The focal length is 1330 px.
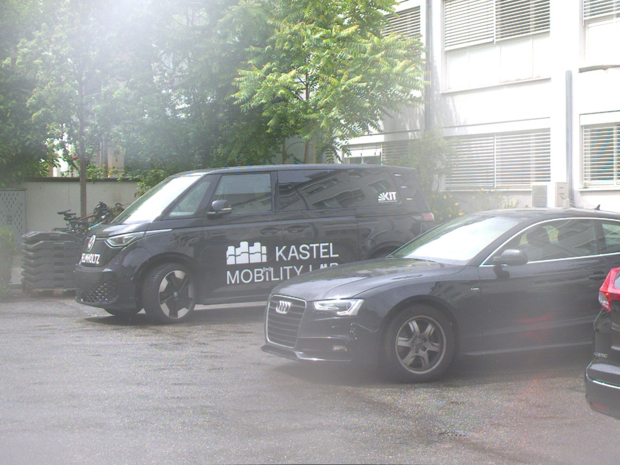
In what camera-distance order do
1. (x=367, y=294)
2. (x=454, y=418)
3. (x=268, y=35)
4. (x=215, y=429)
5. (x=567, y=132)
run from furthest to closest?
(x=268, y=35)
(x=567, y=132)
(x=367, y=294)
(x=454, y=418)
(x=215, y=429)

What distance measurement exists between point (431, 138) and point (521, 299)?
792 inches

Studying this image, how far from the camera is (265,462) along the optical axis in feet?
25.3

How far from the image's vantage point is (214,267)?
16.0 metres

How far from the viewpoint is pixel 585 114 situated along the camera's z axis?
25291 millimetres

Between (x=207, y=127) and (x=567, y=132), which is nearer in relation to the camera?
(x=567, y=132)

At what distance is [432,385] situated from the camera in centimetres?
1067

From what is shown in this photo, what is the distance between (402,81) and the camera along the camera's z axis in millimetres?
26776

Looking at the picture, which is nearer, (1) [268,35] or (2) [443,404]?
(2) [443,404]

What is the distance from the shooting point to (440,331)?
35.2 ft

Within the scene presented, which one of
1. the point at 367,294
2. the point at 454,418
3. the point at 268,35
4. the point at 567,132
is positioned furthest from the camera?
the point at 268,35

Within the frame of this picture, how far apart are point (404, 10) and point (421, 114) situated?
2.88 meters

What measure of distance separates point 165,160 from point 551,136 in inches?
361

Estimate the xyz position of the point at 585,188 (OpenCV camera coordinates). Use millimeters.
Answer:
(5269, -825, 25360)

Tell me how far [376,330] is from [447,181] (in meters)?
20.0

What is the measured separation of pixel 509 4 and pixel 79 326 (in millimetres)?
15287

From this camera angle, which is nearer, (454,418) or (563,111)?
(454,418)

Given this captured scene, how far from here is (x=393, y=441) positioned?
8556 millimetres

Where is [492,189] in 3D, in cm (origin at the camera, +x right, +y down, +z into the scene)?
(359, -84, 2610)

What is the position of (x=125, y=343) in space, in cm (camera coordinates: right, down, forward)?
(-188, 112, 1357)

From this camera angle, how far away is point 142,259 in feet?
51.2

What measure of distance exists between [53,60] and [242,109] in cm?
438

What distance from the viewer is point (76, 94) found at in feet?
88.6
